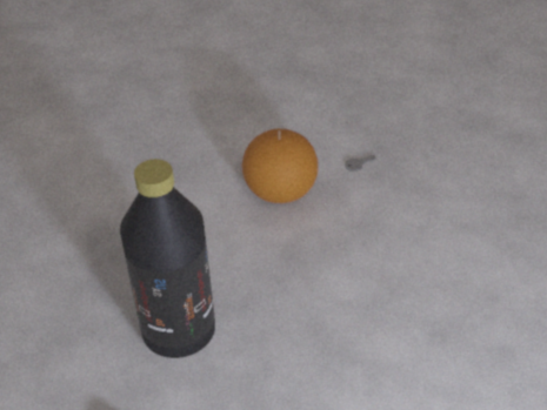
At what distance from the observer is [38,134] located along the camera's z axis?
40.22 inches

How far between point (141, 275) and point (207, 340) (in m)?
0.11

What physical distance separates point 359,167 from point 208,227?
184 millimetres

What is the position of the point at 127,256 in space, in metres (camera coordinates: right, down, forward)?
(-0.119, 0.042, 0.714)

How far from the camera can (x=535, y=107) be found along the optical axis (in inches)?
40.82

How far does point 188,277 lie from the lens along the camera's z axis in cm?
72.1

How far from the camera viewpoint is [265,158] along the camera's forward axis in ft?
2.88

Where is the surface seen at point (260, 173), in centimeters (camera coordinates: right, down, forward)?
(-1.3, -3.2, 88.2)

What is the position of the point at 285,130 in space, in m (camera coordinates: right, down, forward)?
(0.012, -0.077, 0.902)

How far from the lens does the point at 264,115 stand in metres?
1.04

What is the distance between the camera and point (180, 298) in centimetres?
73.2

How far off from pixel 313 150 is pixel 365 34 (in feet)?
1.05

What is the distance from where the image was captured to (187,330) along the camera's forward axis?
0.76m

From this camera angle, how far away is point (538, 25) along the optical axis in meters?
1.17

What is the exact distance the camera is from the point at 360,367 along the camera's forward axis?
0.77 meters

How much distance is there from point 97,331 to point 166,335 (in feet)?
0.28

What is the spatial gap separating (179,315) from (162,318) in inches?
0.58
